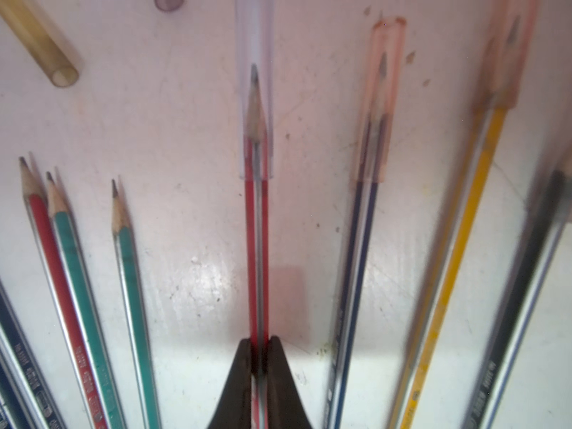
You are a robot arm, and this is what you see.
For this image, determine the depth of the spot at <229, 361>. Measure in millimeters. Reply in plain English. Its depth is about 114 millimetres.
I'm trying to figure out if the spot at <113, 72> or the spot at <158, 371> is closer to the camera. Which? Reply in plain English. the spot at <113, 72>
Report the depth value at the spot at <280, 324>. Measure in millimeters. Reply in plain English. The camera is 109 millimetres from the spot at <280, 324>.
Give me the depth of the spot at <50, 416>. Measure in millimeters. Reply in plain English. Roughly 122 millimetres.
Tell me the distance from the camera to the spot at <164, 145>. Measure in millimeters. Reply in plain English. Depth: 91 millimetres.
